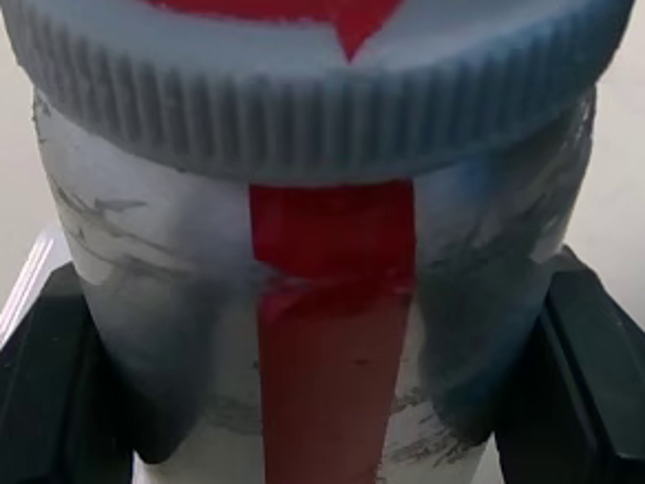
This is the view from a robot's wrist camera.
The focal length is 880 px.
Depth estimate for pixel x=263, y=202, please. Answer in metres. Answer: 0.064 metres, roughly.
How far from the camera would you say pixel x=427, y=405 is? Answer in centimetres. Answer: I'd estimate 8.7 centimetres.
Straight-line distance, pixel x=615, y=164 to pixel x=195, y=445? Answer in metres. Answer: Just about 0.292 metres.
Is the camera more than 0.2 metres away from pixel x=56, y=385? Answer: No.
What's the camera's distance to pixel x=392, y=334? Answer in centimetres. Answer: Somewhere near 7.6 centimetres.
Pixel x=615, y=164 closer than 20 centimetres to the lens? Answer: No.
